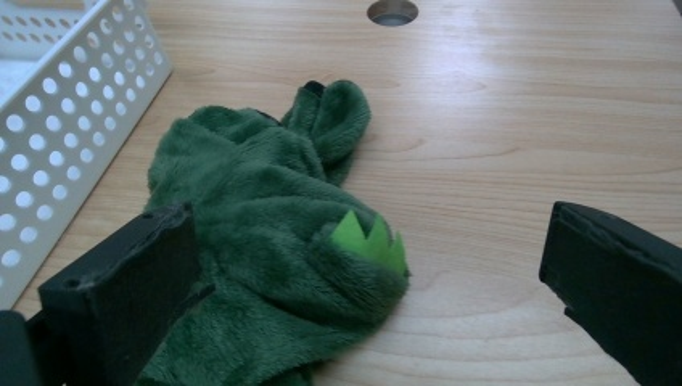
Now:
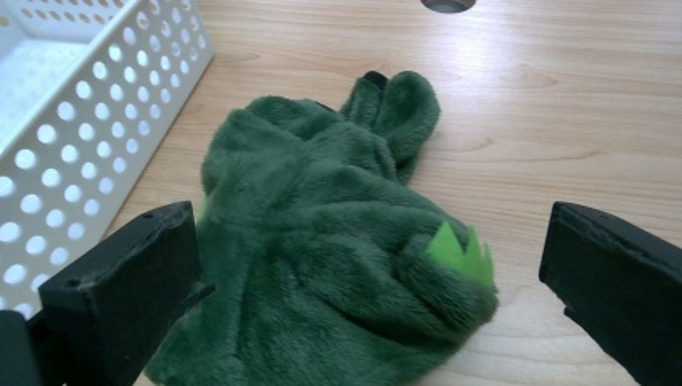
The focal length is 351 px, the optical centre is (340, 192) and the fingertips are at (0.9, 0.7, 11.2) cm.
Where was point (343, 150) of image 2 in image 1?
[271, 151]
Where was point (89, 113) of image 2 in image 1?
[39, 125]
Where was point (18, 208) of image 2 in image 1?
out of view
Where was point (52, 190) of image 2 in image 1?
[3, 196]
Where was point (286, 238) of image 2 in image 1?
[213, 231]
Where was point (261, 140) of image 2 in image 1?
[199, 145]
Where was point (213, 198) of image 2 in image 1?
[151, 198]
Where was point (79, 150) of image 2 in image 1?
[30, 159]
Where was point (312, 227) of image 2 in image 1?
[236, 220]
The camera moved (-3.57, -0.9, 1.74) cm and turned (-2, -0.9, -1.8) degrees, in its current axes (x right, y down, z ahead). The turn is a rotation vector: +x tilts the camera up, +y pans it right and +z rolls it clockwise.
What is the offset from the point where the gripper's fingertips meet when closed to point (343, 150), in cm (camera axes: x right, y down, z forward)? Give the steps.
In image 1: (271, 151)
Lens distortion: small
With the camera's turn undone = (271, 151) rotated by (2, 0.9, 1.8) degrees = (278, 137)
Parallax in x = 278 - 343 = -65 px
Pixels from centre = 278 - 340 = -62 px
Depth = (focal length · move right - pixels from centre · move ahead) / parallax = (351 · (-3.57) - (-62) · 1.74) / (-65) = (-1253.07 - (-107.88)) / (-65) = -1145.19 / (-65) = 17.6 cm
Right of the camera = (x - centre x) · depth / focal length = (343 - 340) · 17.6 / 351 = 0.2 cm
Down from the camera = (y - centre y) · depth / focal length = (150 - 192) · 17.6 / 351 = -2.1 cm
Offset = (right, down, depth) - fingertips = (0.2, -2.1, 17.6) - (0.9, 0.7, 11.2) = (-0.7, -2.8, 6.4) cm
Between the fingers? no
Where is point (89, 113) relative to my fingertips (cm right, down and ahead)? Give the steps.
In image 1: (39, 125)
Lens distortion: small
With the camera's turn undone = (39, 125) rotated by (2, 0.9, 1.8) degrees = (49, 104)
Parallax in x = 49 - 89 = -40 px
Pixels from centre = 49 - 340 = -291 px
Depth = (focal length · move right - pixels from centre · move ahead) / parallax = (351 · (-3.57) - (-291) · 1.74) / (-40) = (-1253.07 - (-506.34)) / (-40) = -746.73 / (-40) = 18.7 cm
Right of the camera ≈ -13.6 cm
Down from the camera ≈ -4.2 cm
Offset = (right, down, depth) - fingertips = (-13.6, -4.2, 18.7) - (0.9, 0.7, 11.2) = (-14.5, -4.9, 7.5) cm
Between the fingers? no
